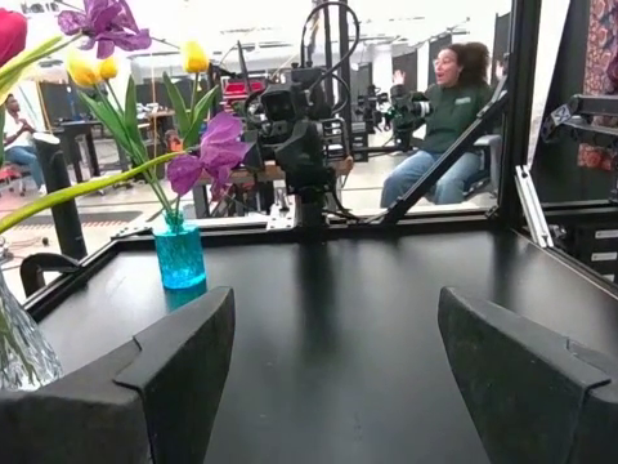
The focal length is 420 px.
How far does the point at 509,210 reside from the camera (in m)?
0.756

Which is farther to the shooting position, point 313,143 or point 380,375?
point 313,143

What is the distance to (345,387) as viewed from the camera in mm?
380

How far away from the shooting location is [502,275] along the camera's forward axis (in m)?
0.575

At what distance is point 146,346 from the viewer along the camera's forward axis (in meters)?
0.071

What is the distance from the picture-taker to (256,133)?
0.580 meters

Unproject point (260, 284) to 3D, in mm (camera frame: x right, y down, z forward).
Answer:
(-70, 75, 602)

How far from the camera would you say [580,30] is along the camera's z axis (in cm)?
290.9

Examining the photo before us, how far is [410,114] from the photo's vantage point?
1717mm

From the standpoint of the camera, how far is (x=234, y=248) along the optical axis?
75.6cm

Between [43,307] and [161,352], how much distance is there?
0.616 meters

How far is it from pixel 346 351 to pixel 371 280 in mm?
172

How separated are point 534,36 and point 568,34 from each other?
9.884 ft

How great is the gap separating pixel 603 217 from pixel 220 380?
0.863 metres

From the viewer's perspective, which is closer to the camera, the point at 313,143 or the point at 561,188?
the point at 313,143

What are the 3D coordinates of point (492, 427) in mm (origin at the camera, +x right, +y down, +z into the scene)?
(37, 39, 83)

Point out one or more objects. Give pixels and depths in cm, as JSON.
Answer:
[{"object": "blue vase", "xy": [179, 253], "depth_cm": 58.3}]

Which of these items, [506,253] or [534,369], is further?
[506,253]
